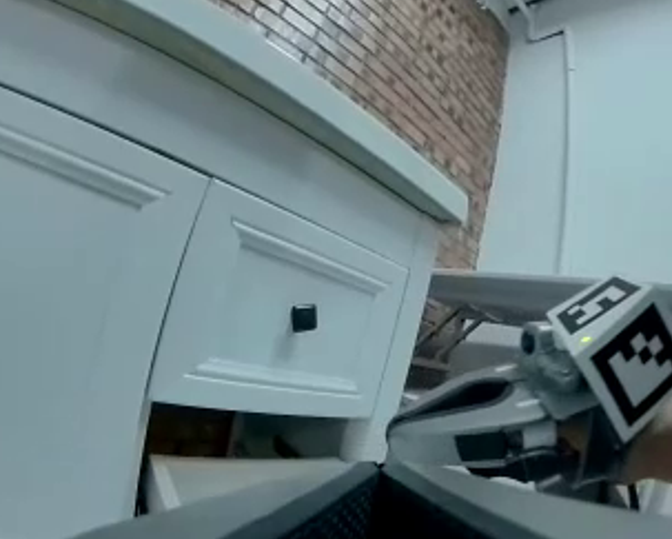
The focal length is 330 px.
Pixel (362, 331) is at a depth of 427 mm.
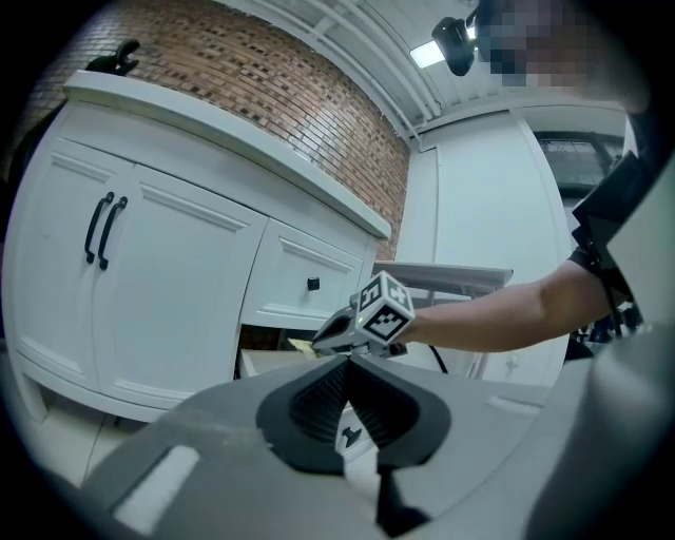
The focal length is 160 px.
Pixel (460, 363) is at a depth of 698 mm.
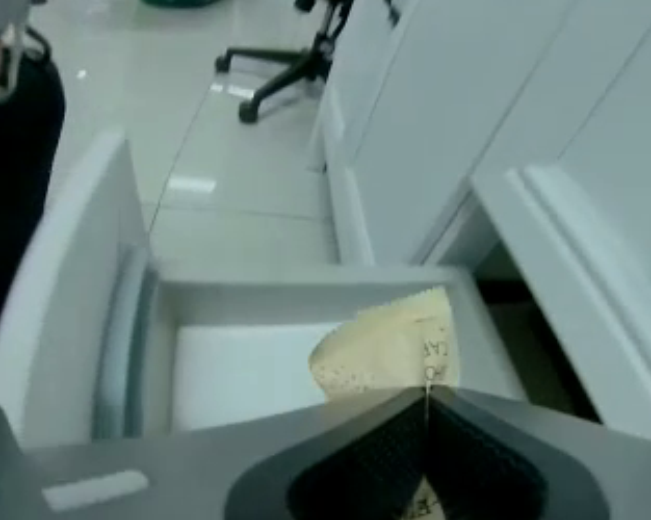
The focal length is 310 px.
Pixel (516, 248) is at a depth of 141 mm.
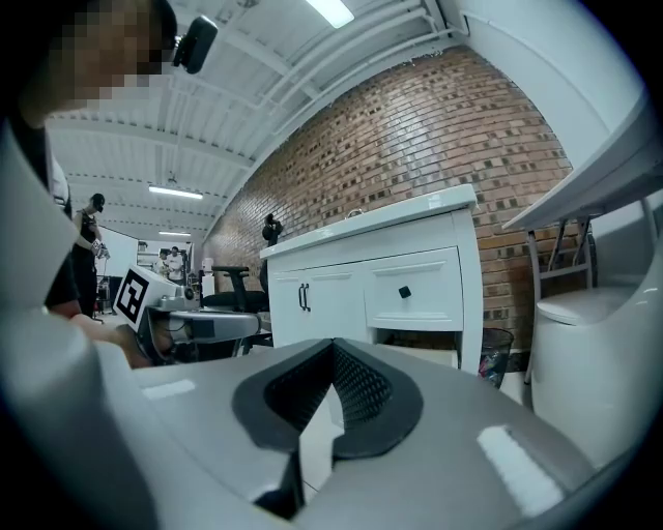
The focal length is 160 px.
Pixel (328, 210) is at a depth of 1189 mm.
